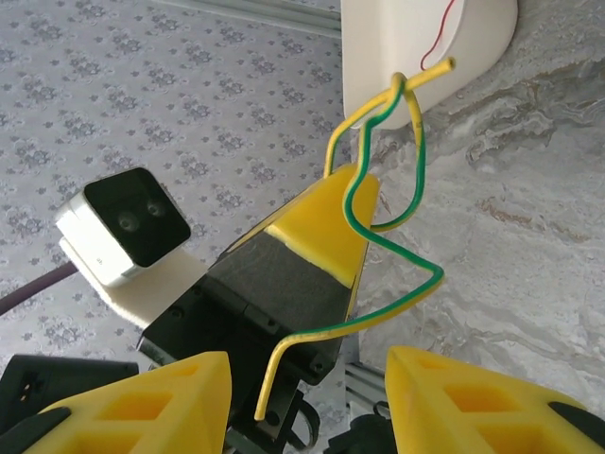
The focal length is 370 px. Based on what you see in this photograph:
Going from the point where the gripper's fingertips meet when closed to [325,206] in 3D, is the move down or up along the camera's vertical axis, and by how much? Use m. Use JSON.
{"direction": "up", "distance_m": 0.043}

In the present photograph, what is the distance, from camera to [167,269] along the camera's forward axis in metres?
0.177

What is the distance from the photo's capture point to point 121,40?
68.0 cm

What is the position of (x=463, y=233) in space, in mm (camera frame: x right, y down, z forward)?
(182, 6, 419)

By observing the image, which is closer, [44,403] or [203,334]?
[203,334]

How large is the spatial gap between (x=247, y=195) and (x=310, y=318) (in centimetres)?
59.1

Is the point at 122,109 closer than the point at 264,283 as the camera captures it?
No

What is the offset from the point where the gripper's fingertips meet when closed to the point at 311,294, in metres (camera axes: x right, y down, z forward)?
(0.002, -0.012, 0.037)

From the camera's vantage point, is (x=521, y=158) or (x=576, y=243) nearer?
(x=576, y=243)

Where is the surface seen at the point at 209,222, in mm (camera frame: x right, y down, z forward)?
(-173, -9, 676)

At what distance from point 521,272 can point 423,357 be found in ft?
1.037

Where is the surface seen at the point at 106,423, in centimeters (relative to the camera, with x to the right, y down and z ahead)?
(-3.3, 3.3, 6.1)

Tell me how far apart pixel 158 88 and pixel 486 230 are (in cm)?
61.3

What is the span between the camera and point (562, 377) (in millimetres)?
305

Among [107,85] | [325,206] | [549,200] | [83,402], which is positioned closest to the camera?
[83,402]

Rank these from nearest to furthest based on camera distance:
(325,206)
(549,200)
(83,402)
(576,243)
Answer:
(83,402) → (325,206) → (576,243) → (549,200)

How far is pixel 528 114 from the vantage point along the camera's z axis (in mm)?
342

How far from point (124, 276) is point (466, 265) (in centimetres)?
36.7

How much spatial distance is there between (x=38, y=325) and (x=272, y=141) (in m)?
0.504

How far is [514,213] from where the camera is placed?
0.355 metres

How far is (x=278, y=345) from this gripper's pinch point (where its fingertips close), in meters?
0.042

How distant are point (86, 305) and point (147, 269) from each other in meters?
0.513

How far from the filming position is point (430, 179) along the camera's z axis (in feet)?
1.575

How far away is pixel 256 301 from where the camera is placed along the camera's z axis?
13.8 cm

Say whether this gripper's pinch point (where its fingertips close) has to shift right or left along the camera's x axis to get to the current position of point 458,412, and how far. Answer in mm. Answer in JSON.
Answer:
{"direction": "right", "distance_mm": 25}

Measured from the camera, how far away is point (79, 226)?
0.148 metres

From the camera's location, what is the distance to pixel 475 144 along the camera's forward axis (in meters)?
0.406
